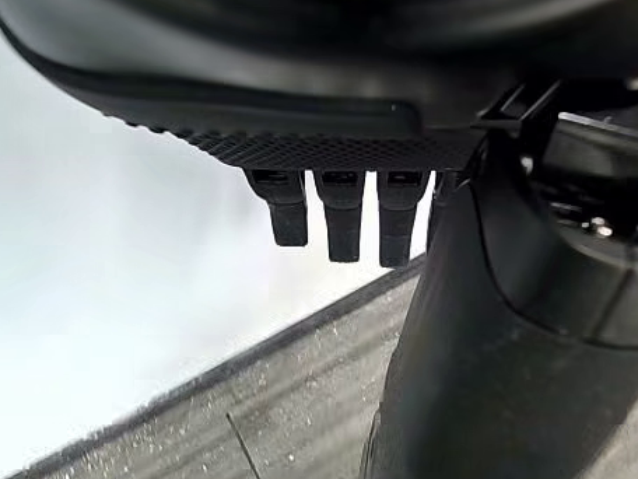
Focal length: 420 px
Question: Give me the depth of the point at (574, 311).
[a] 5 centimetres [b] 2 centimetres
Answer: [a]

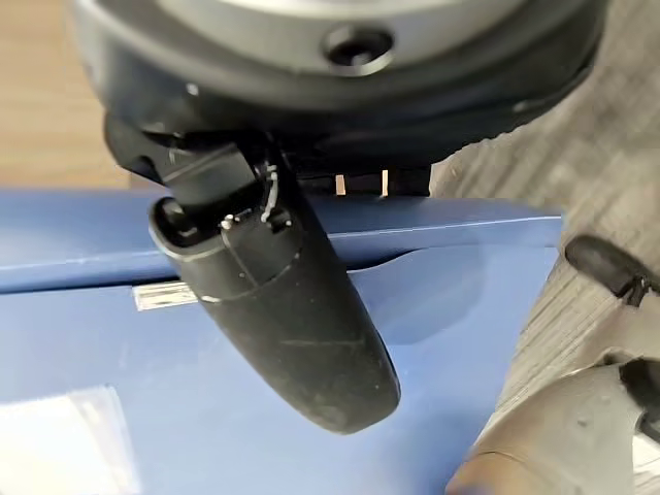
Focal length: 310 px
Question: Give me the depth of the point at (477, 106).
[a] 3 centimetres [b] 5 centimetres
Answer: [b]

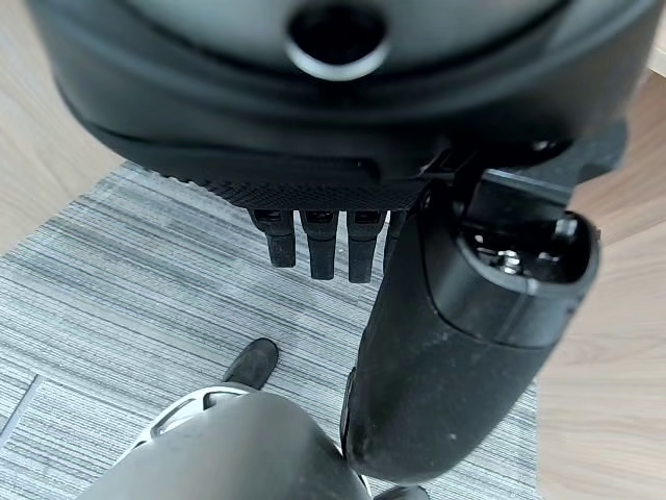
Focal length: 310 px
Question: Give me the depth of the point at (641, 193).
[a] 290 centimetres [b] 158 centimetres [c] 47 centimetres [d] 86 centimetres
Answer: [c]

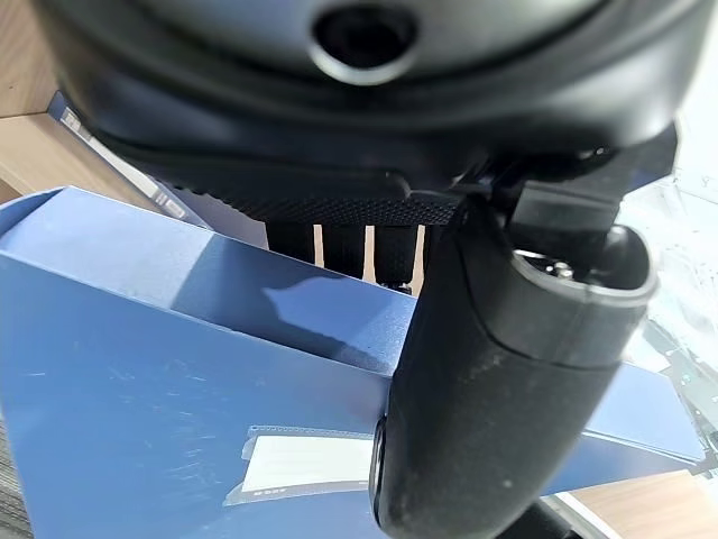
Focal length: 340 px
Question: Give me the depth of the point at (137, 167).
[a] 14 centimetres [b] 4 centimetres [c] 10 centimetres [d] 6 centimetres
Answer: [d]

